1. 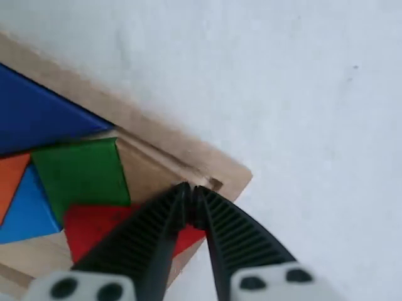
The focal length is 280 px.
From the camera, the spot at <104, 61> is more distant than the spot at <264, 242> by 2.6cm.
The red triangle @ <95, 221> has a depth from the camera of 12.4cm.
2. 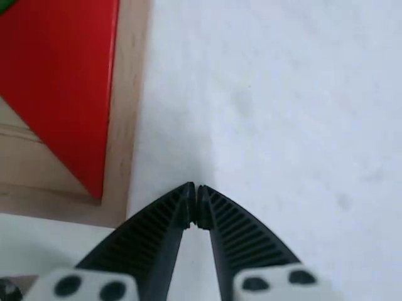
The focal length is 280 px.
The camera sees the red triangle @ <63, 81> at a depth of 10.0cm.
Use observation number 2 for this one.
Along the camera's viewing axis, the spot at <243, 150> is 12.2cm out.
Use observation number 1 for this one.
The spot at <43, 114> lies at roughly 11.7cm from the camera.
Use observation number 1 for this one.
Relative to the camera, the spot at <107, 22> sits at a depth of 11.2cm.
